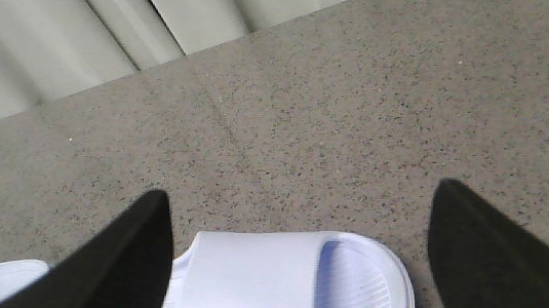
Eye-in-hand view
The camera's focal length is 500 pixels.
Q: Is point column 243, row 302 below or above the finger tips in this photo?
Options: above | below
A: below
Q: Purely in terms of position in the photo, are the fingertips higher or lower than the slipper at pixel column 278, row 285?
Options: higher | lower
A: higher
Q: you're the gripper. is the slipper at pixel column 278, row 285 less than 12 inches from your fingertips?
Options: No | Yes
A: Yes
